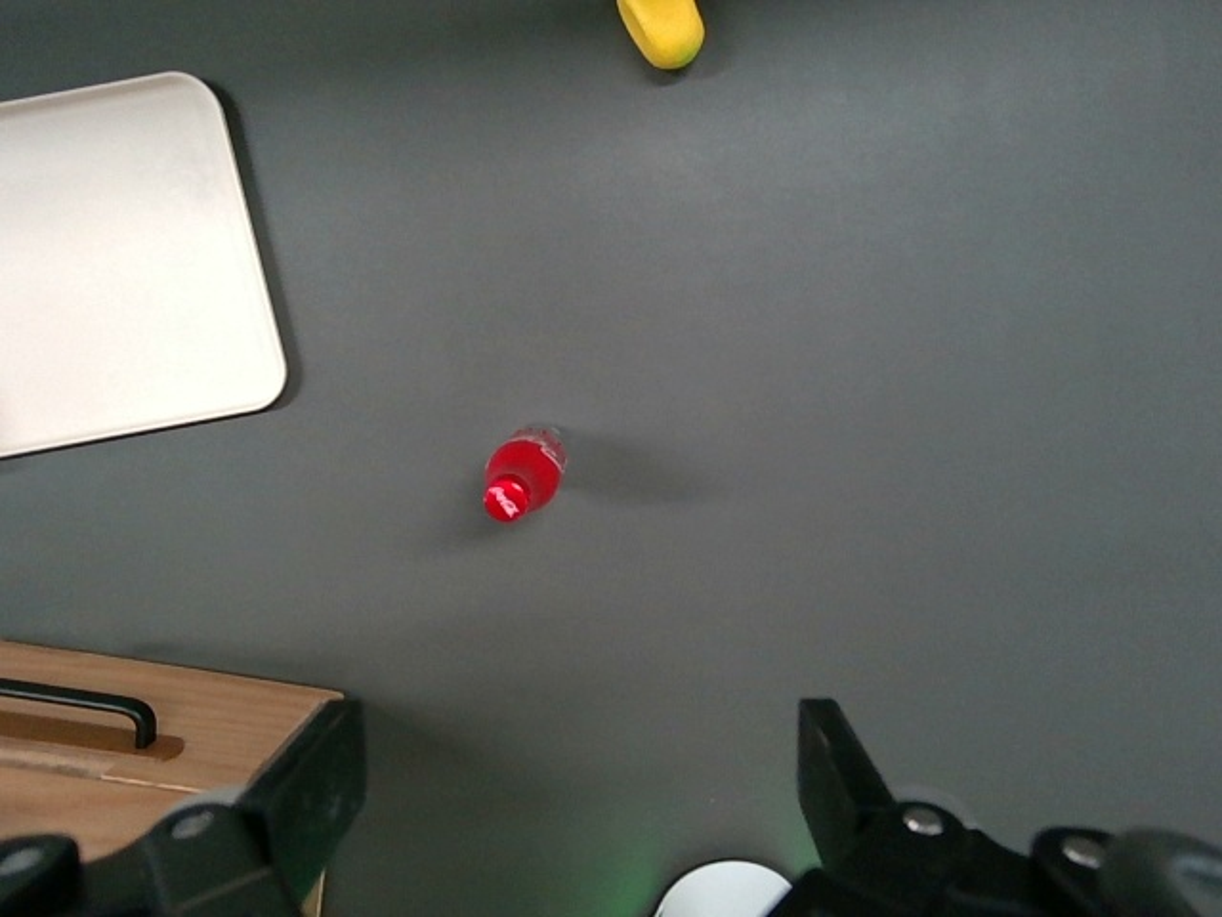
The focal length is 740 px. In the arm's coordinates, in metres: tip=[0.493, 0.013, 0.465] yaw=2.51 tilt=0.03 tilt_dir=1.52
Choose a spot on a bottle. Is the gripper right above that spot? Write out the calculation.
Bottle: at (524, 472)
Where the gripper would land: (602, 439)
Offset right in the image ≈ -0.051 m
Offset up in the image ≈ -0.006 m
Image right, in the arm's axes = (cos(yaw), sin(yaw)) = (cos(2.51), sin(2.51)) = (-0.807, 0.590)
Image up, in the arm's axes = (-sin(yaw), cos(yaw)) = (-0.590, -0.807)
Move = offset right × image right + offset up × image up = -0.051 × (-0.807, 0.590) + (-0.006) × (-0.590, -0.807) = (0.045, -0.025) m
Target = tip + move = (0.493, 0.013) + (0.045, -0.025) = (0.538, -0.012) m
Distance to move = √(0.045² + (-0.025)²) = 0.051 m
Lined up (within 0.02 m)? 0.051 ≥ 0.02, so no
